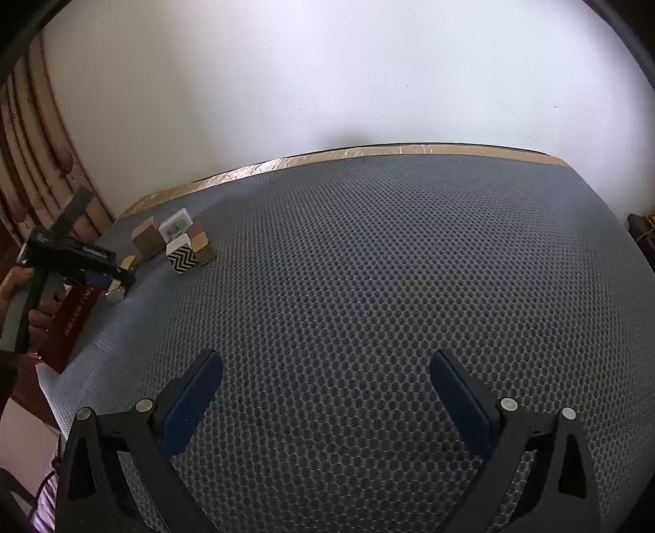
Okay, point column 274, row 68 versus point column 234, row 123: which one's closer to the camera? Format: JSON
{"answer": "point column 274, row 68"}
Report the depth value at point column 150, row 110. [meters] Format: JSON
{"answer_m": 0.418}
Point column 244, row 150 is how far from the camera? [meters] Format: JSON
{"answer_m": 0.513}
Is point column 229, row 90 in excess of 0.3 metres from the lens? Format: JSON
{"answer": true}
